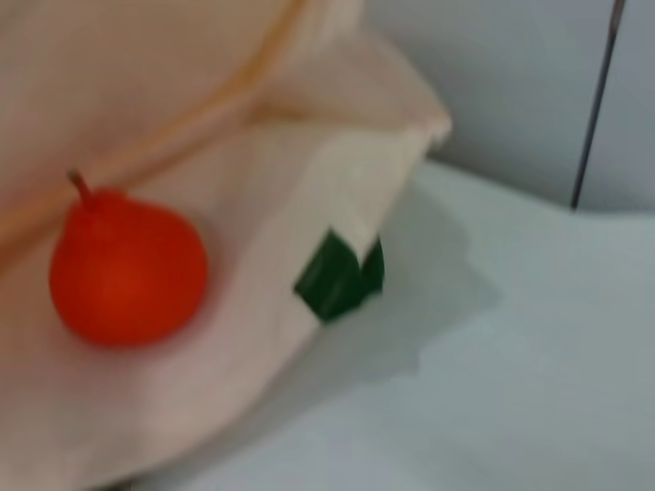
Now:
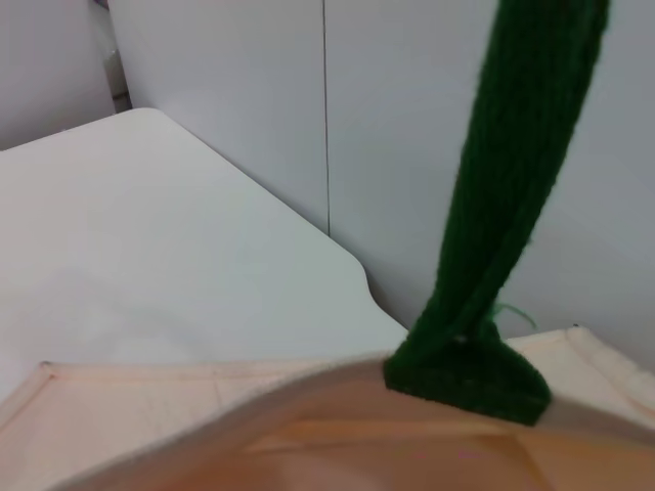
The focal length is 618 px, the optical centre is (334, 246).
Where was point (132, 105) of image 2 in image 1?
out of view
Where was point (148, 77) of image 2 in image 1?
out of view
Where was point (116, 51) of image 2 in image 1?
out of view
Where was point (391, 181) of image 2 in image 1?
out of view
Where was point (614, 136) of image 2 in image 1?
out of view
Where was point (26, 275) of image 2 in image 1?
out of view
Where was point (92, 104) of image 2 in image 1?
out of view
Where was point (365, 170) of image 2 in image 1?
out of view
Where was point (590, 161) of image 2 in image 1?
out of view
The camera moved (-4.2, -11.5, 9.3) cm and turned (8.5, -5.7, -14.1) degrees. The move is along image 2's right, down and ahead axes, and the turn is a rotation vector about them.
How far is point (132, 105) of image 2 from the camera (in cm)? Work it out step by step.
Same point in image 1: out of view, so can't triangulate
Depth ≈ 77.2 cm
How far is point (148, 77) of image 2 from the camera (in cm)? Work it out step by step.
Same point in image 1: out of view, so can't triangulate
Depth ≈ 69.6 cm
